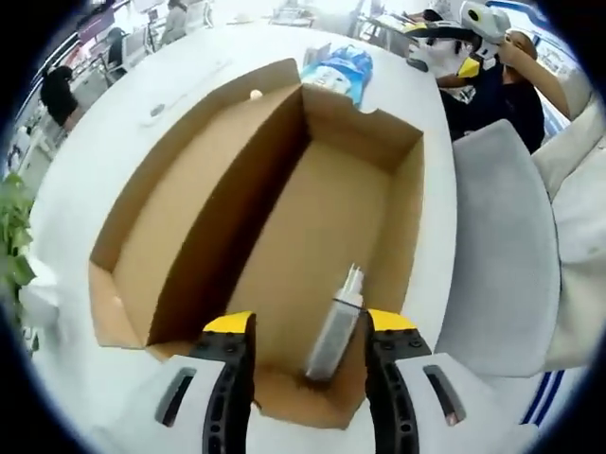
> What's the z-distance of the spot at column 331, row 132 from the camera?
241 millimeters
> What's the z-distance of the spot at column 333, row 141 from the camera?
254 millimeters
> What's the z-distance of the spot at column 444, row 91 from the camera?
753 millimeters
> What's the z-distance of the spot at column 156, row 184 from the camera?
202 millimeters
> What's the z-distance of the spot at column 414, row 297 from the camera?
208 millimeters
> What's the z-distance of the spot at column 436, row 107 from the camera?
380 millimeters
